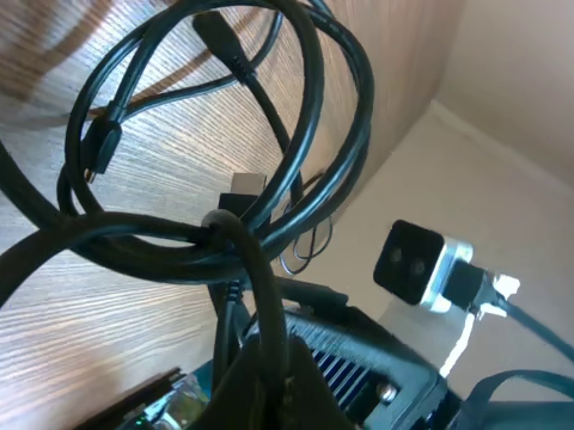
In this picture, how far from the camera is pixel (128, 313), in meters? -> Around 0.350 m.
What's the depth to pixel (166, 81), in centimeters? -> It's about 20.4 cm away.
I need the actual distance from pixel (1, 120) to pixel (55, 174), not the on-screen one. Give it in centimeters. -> Looks like 4.1 cm.
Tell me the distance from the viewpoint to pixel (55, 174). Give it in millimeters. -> Roughly 184 mm.
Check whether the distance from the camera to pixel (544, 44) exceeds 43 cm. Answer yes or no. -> yes
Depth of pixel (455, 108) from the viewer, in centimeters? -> 88.2 cm.
